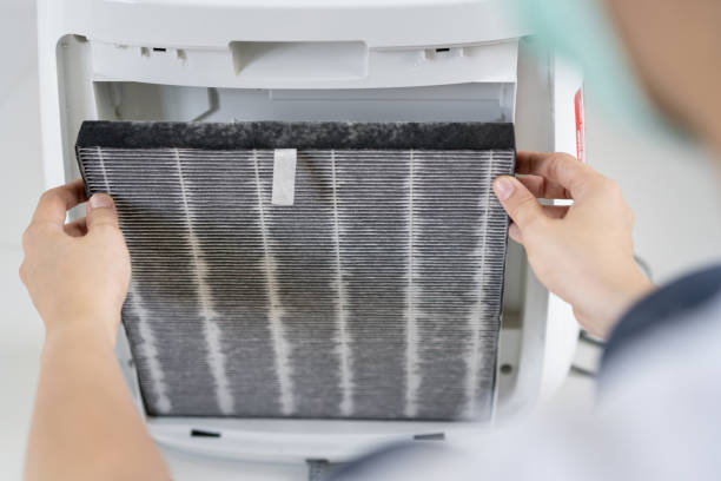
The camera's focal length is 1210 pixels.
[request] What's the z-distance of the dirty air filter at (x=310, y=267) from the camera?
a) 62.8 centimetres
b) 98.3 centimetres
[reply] b
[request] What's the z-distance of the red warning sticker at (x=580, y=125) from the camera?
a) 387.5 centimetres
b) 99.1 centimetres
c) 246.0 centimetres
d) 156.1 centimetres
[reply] b
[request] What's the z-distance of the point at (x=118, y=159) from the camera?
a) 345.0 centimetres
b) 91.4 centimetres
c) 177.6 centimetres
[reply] b
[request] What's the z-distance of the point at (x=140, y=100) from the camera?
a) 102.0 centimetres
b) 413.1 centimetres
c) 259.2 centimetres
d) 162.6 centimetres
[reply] a
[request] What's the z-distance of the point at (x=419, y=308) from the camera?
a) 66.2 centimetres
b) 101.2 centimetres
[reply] b
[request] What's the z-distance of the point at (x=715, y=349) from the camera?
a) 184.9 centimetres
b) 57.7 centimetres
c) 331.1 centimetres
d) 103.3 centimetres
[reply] b
